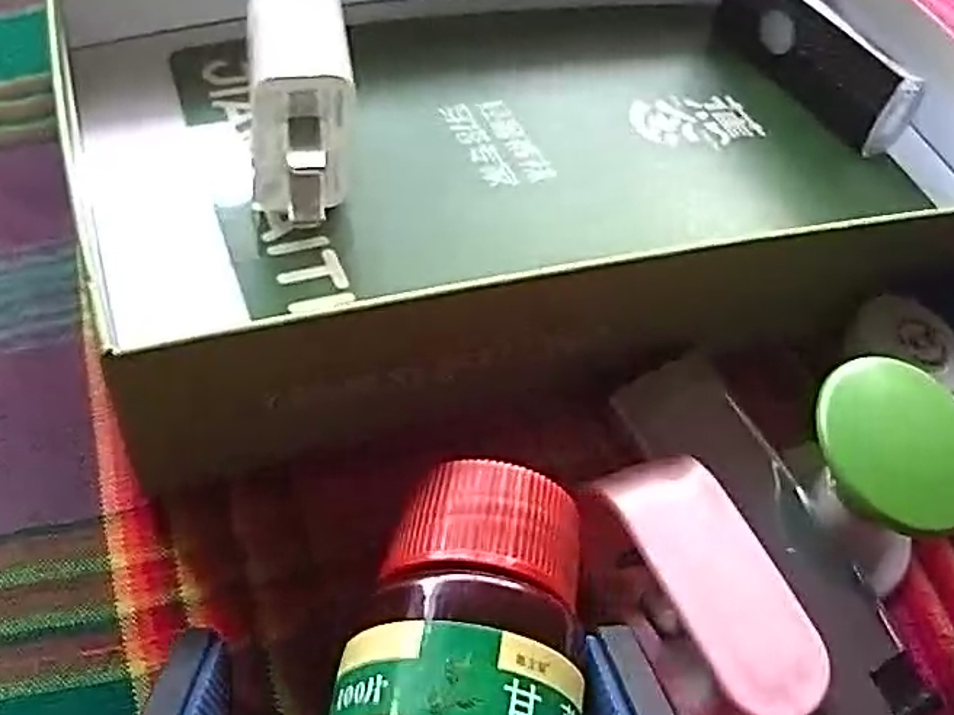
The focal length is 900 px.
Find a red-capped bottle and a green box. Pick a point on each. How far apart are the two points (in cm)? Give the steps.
Red-capped bottle: at (460, 688), depth ≈ 9.8 cm
Green box: at (582, 189), depth ≈ 19.6 cm
Gap across the image ≈ 8.9 cm
Depth gap = 19.6 − 9.8 = 9.8 cm
Distance = √(gap across the image² + depth gap²) = √(8.9² + 9.8²) = 13.2 cm
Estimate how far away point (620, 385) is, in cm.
16.1
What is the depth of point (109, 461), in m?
0.147
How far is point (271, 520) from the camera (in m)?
0.143
